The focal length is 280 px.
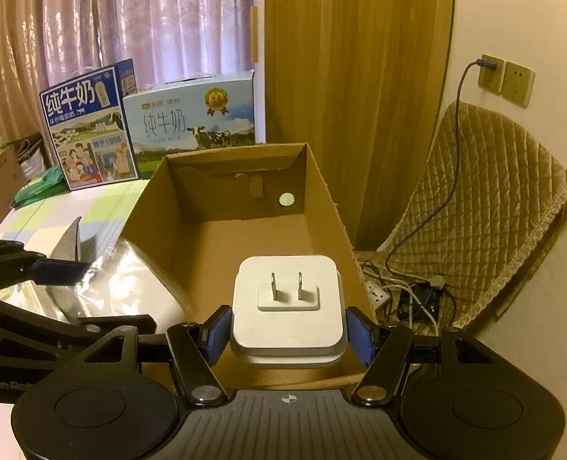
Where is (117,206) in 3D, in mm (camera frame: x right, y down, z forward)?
(-348, -54, 522)

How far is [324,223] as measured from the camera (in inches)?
12.94

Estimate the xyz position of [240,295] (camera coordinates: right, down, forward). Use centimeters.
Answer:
(-2.1, 3.2, 13.6)

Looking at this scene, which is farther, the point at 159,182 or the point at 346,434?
the point at 159,182

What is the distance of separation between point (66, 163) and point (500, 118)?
99.8 centimetres

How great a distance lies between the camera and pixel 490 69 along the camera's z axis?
45.4 cm

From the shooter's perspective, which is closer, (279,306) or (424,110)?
(279,306)

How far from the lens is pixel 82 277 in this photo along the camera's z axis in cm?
15.5

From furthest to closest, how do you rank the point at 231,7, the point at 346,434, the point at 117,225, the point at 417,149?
the point at 231,7, the point at 417,149, the point at 117,225, the point at 346,434

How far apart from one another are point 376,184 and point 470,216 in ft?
1.155

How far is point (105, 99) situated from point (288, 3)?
456 millimetres

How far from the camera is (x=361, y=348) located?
10.6cm

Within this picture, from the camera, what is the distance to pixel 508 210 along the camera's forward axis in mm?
428

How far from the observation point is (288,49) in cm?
57.4

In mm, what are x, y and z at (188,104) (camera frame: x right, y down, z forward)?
(-190, -252, 505)

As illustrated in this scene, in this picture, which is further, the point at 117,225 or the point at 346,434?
the point at 117,225

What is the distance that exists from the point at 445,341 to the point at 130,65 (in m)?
0.699

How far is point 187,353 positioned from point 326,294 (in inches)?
3.04

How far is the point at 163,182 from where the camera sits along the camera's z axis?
0.377 metres

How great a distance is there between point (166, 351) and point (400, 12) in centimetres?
80.9

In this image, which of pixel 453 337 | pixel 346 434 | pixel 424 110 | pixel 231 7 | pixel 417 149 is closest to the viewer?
pixel 346 434

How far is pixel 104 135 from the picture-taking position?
51.6 cm

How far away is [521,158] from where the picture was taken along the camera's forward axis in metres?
0.388
